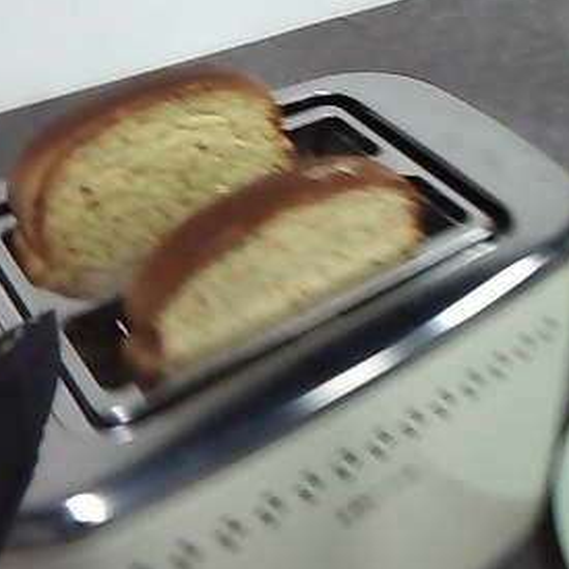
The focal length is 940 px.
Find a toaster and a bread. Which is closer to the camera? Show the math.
Toaster: at (307, 489), depth ≈ 29.6 cm
Bread: at (137, 160), depth ≈ 33.9 cm
Compare the depths: 29.6 < 33.9
Answer: toaster
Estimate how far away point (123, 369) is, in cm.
28.6
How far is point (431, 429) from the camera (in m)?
0.320
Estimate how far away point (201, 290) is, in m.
0.273
